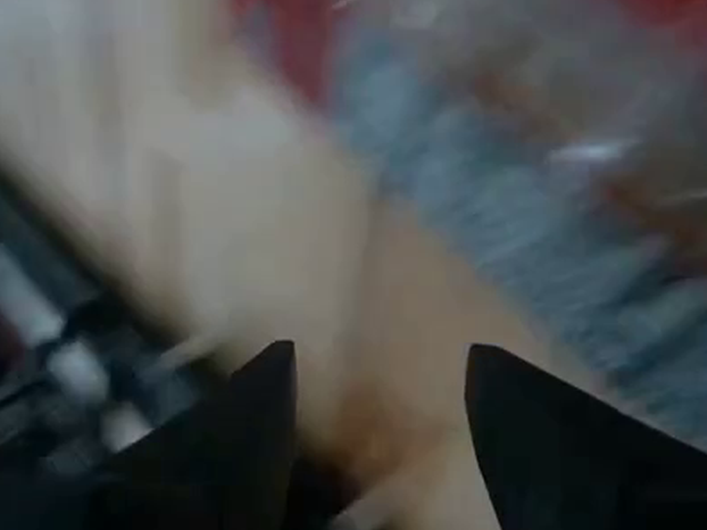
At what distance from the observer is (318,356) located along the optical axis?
0.660 ft

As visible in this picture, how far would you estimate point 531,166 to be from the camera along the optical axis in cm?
12.5

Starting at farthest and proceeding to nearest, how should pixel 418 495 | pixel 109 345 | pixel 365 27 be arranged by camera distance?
1. pixel 109 345
2. pixel 418 495
3. pixel 365 27

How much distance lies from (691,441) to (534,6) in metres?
0.096

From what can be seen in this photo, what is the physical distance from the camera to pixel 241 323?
0.746ft

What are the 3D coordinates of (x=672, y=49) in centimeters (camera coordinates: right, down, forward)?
(5.4, -3.7, 10.0)

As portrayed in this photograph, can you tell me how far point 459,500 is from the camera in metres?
0.180

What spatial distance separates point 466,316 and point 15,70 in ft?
0.876

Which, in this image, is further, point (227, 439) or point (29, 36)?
point (29, 36)

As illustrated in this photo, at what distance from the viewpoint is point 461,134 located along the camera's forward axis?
5.23 inches

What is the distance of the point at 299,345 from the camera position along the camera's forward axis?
0.678ft

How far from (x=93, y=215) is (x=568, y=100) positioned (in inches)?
9.57

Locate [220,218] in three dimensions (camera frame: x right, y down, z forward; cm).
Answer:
(-4.9, -1.7, 21.1)

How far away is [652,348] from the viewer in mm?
121

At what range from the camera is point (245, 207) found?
0.651ft

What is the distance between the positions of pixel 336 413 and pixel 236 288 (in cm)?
6.1

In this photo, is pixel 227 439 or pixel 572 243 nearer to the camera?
pixel 227 439

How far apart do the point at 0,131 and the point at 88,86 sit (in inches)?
5.03

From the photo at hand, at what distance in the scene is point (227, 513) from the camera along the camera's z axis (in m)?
0.060

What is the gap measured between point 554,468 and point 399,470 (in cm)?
13.0

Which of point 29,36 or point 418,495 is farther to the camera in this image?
point 29,36

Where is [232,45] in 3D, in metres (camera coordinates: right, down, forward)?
(-0.036, -0.066, 0.173)

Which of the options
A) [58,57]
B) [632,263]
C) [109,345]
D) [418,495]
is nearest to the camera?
[632,263]
